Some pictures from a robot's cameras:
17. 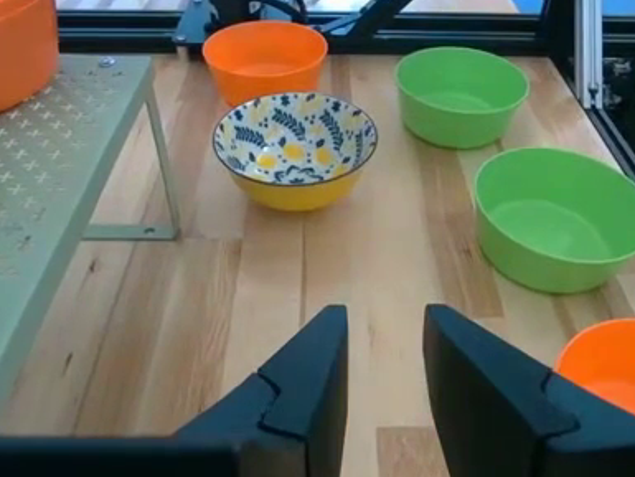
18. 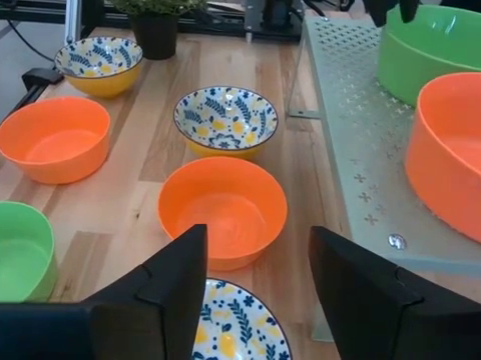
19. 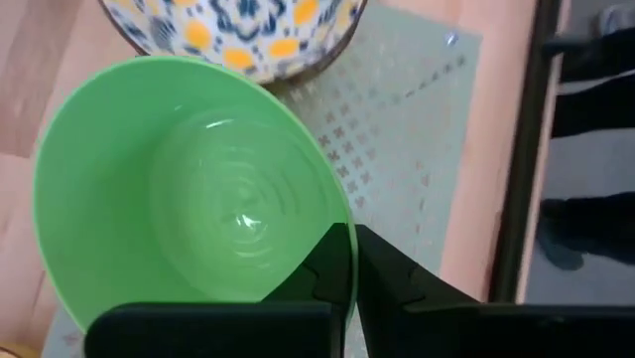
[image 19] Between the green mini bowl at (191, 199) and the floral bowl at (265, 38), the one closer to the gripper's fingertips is the green mini bowl.
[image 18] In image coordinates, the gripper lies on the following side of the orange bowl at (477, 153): left.
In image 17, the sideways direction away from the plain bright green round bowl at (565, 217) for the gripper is left.
